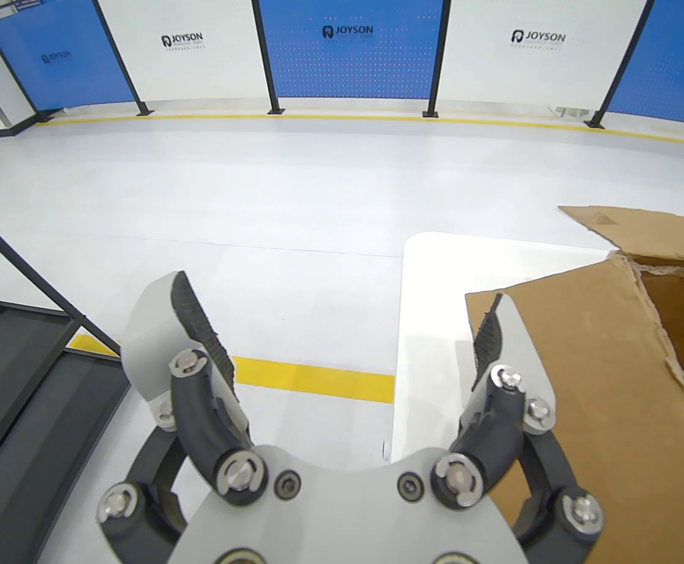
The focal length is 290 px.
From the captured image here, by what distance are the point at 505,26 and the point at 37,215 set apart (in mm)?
3575

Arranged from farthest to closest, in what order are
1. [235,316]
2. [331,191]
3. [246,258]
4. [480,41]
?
1. [480,41]
2. [331,191]
3. [246,258]
4. [235,316]

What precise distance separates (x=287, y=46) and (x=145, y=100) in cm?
164.2

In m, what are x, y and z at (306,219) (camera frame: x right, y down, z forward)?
(-0.198, -0.352, 1.661)

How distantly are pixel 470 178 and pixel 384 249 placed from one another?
936 millimetres

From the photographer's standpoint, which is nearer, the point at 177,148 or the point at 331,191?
the point at 331,191

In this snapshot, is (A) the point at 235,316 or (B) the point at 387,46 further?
(B) the point at 387,46

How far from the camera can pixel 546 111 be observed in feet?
8.125

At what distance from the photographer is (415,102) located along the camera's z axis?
2.584 metres

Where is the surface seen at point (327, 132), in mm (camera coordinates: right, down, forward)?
(-120, -1255, 2440)

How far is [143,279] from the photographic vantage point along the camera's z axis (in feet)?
4.538

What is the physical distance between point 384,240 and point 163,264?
1.123 metres

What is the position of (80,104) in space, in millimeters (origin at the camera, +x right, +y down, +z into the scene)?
(-2856, -1934, 2993)

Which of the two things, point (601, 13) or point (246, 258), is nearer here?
point (246, 258)

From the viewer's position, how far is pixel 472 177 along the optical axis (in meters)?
1.914

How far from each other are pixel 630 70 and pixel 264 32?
305.0 centimetres

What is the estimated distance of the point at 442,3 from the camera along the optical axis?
6.752ft

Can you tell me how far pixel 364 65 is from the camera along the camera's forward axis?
7.981 feet

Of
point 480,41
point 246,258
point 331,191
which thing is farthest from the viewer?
point 480,41

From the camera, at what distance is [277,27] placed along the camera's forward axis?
7.595 ft

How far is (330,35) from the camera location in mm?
2306

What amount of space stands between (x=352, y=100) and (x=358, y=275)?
2.076m

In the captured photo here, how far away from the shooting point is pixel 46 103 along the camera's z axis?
3.021 metres
